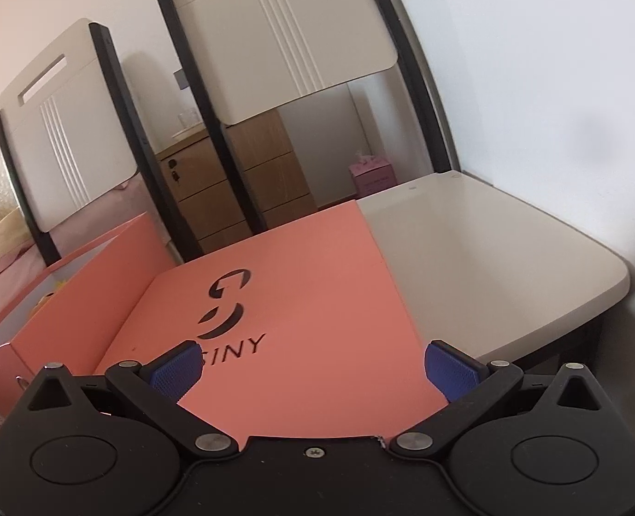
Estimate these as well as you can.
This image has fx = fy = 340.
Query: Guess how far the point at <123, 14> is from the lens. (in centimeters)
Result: The camera is 101.7 cm from the point at <123, 14>.
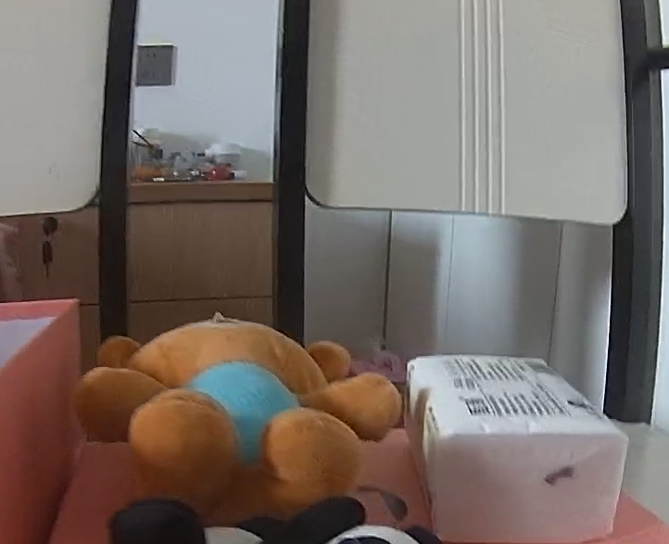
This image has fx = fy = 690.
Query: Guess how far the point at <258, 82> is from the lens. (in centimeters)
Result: The camera is 139.4 cm from the point at <258, 82>.
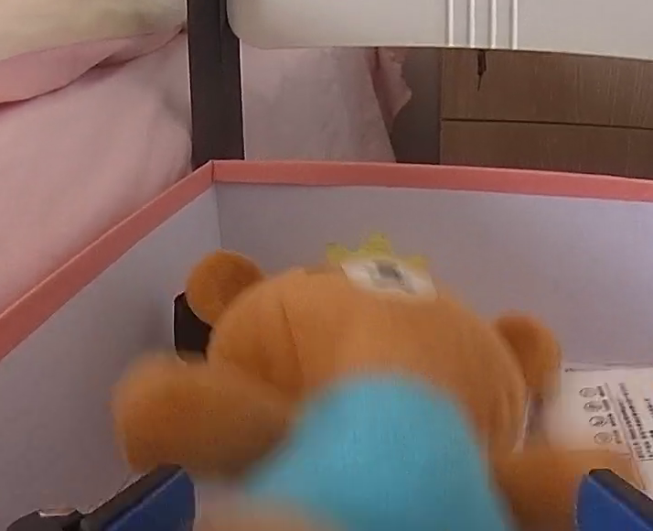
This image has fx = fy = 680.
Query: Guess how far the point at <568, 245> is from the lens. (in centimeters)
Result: The camera is 34.7 cm from the point at <568, 245>.
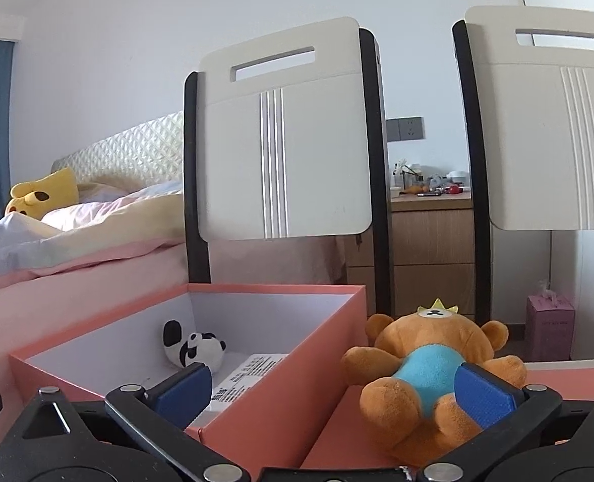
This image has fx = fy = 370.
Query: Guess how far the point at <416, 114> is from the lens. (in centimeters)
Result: The camera is 127.4 cm from the point at <416, 114>.
